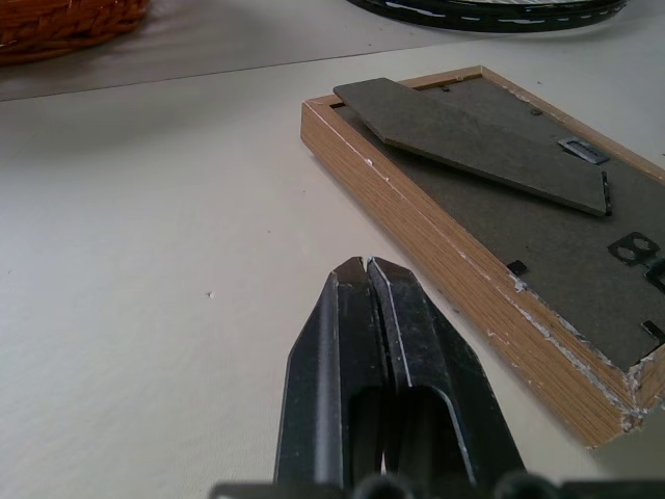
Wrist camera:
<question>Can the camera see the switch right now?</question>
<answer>No.</answer>
